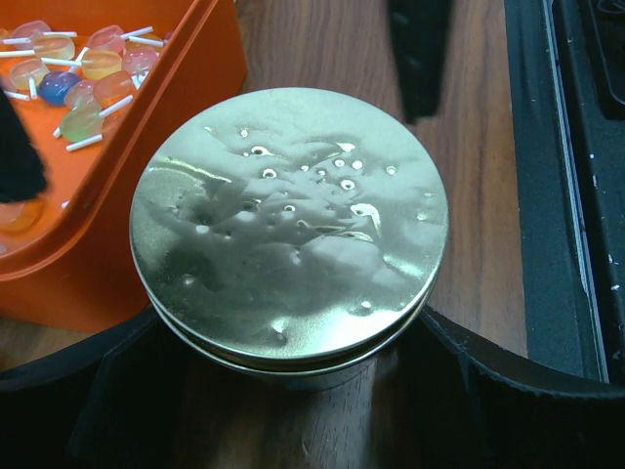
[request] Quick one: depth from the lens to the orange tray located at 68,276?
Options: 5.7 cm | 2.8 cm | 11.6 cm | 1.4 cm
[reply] 11.6 cm
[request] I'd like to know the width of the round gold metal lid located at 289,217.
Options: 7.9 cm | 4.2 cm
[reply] 7.9 cm
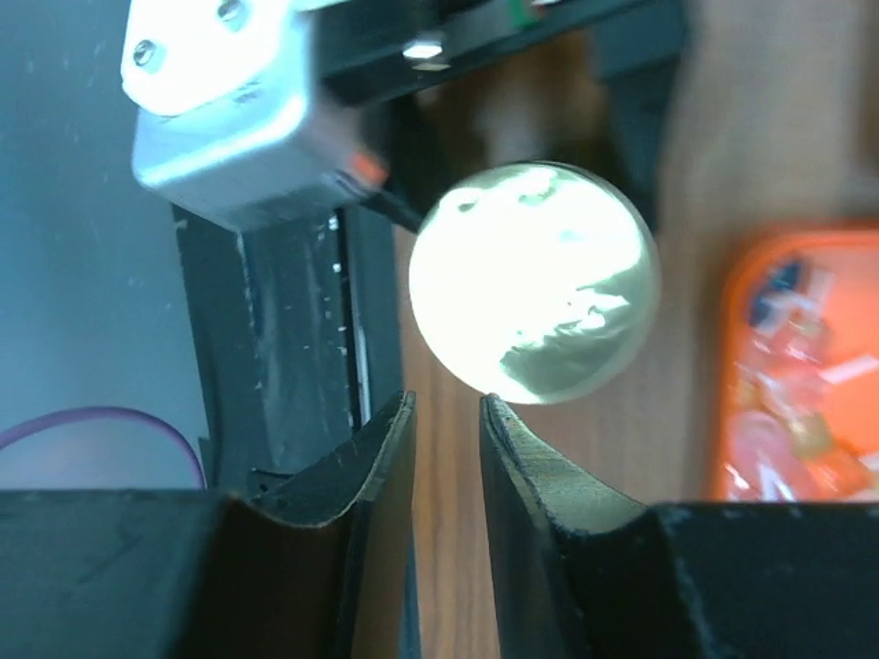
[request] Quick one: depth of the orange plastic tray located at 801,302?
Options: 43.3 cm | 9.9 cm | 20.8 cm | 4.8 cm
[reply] 20.8 cm
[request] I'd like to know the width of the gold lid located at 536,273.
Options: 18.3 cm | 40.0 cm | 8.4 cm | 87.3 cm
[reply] 8.4 cm
